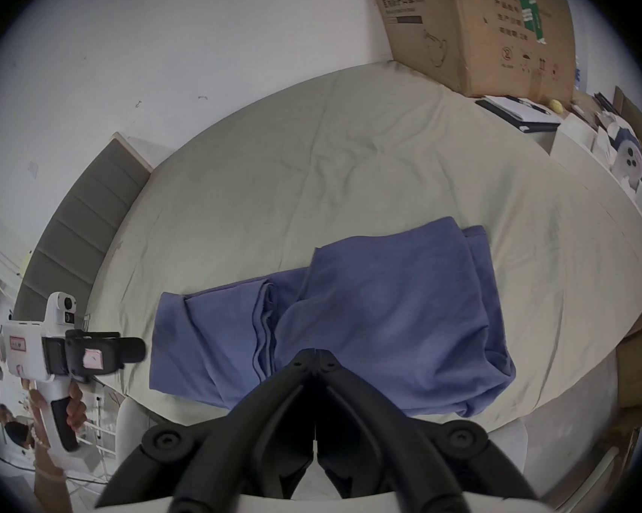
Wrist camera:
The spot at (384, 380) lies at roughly 5.7 in from the camera.
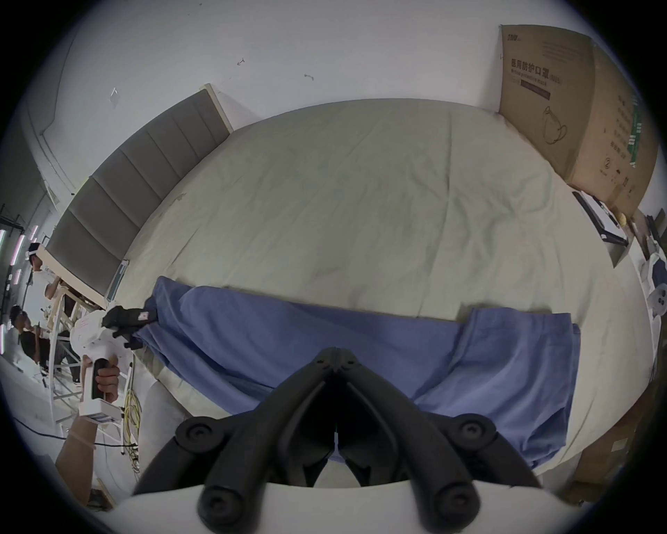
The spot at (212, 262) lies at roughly 12.2 in from the camera.
